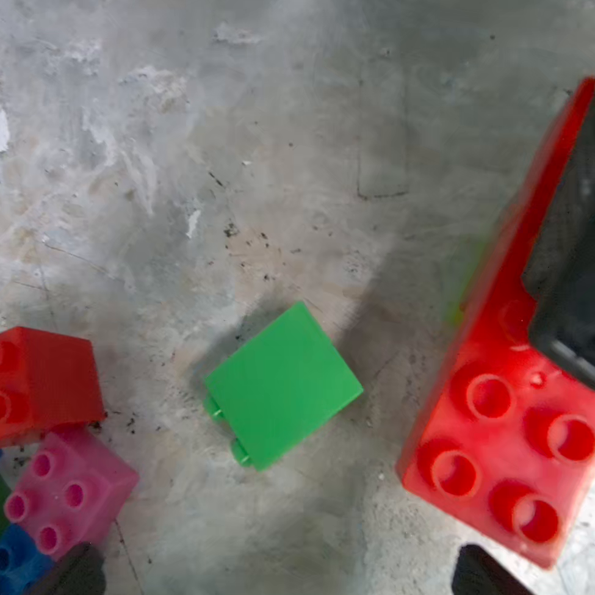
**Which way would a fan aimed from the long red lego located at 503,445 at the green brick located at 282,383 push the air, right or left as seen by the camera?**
left

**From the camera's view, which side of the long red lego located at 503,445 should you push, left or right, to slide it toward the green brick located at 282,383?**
right

